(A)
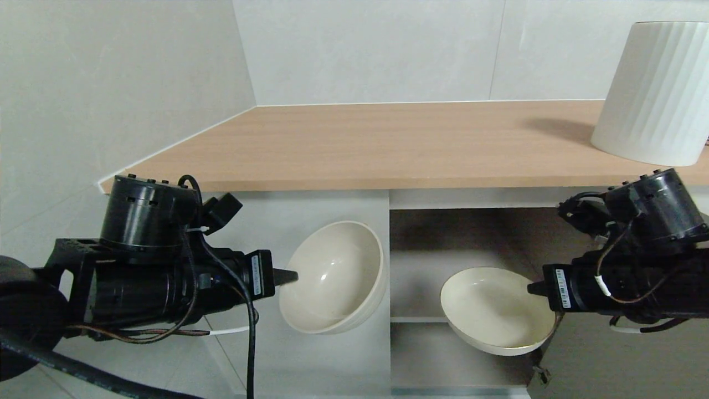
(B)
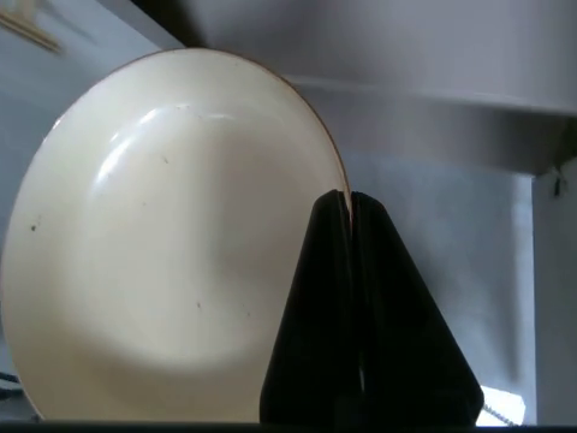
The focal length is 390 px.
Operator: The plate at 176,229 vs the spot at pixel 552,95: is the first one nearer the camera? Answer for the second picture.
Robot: Yes.
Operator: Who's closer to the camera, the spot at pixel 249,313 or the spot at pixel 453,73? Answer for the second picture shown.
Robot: spot at pixel 249,313
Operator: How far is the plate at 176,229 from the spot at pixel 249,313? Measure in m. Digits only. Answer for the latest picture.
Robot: 0.050
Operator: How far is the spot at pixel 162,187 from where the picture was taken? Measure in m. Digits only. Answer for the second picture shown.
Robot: 0.179
